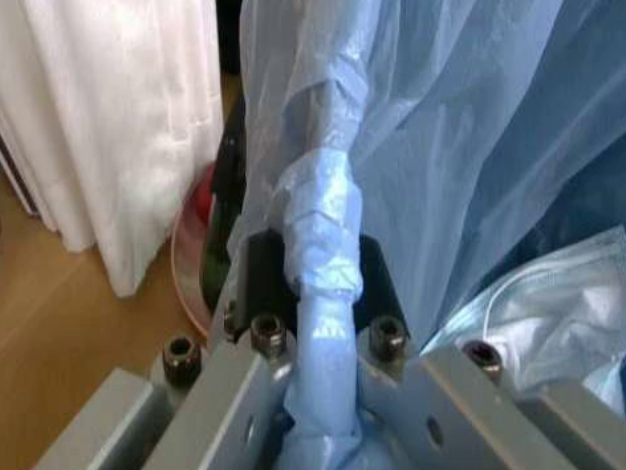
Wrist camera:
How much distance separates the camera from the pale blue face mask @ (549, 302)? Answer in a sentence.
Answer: Relative to the camera, the pale blue face mask @ (549, 302) sits at a depth of 239 mm.
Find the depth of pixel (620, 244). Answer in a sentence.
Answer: The depth of pixel (620, 244) is 227 mm.
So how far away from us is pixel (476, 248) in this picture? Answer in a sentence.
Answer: The camera is separated from pixel (476, 248) by 239 mm.
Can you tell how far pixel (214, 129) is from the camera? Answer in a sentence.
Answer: The z-distance from the camera to pixel (214, 129) is 500 mm.
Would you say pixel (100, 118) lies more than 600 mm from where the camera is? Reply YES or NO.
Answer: NO.
